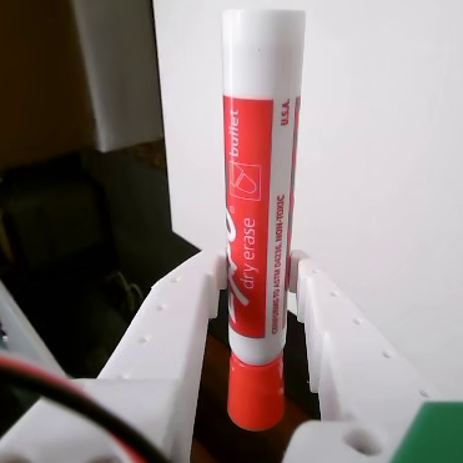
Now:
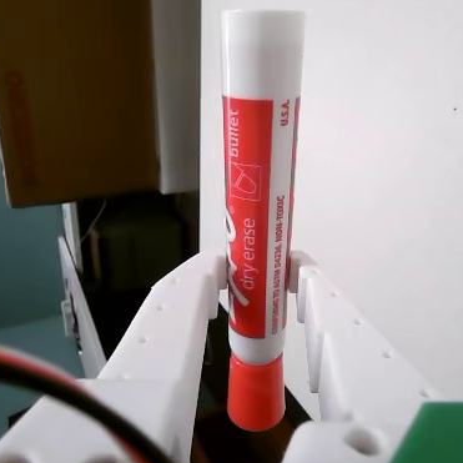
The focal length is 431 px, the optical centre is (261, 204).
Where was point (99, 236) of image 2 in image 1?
[2, 213]
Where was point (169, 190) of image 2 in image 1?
[108, 148]
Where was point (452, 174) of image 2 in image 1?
out of view
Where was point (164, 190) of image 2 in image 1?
[103, 148]
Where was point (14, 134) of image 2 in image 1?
out of view
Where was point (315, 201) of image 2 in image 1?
[323, 130]
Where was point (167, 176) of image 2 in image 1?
[106, 132]
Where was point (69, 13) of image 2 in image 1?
out of view
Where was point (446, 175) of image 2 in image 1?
out of view
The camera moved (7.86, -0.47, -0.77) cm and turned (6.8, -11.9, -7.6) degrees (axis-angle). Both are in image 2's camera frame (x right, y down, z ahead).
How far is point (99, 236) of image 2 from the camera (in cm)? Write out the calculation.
Match in image 1: (2, 213)
Lens distortion: small
Corrected for the turn = (2, 213) rotated by (-6.8, 11.9, 7.6) degrees = (108, 235)
Parallax in x = 108 - 99 = 9 px, too small to triangulate
Depth ≈ 292.6 cm
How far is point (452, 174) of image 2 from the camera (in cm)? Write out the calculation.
Match in image 1: out of view, so can't triangulate
Depth ≈ 21.3 cm
